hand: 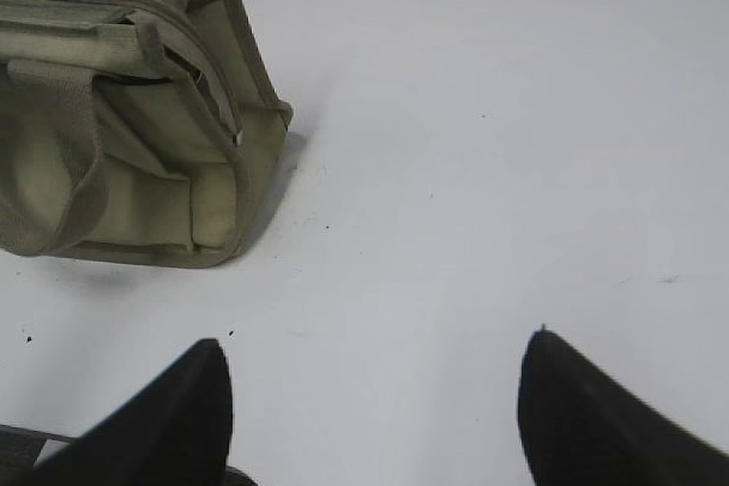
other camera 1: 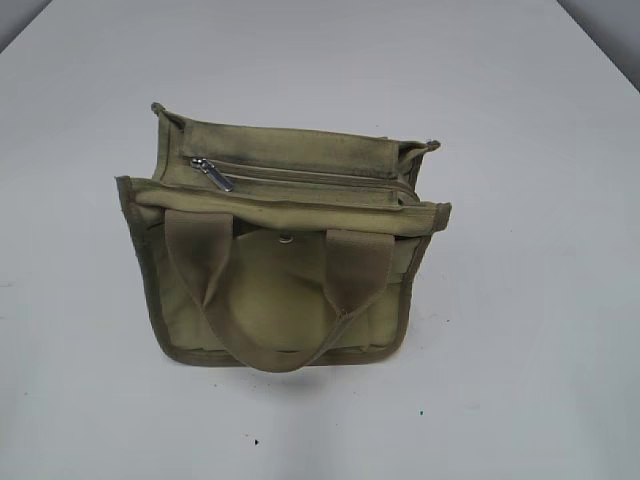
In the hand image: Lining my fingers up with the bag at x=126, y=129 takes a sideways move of 151 millimetres left.
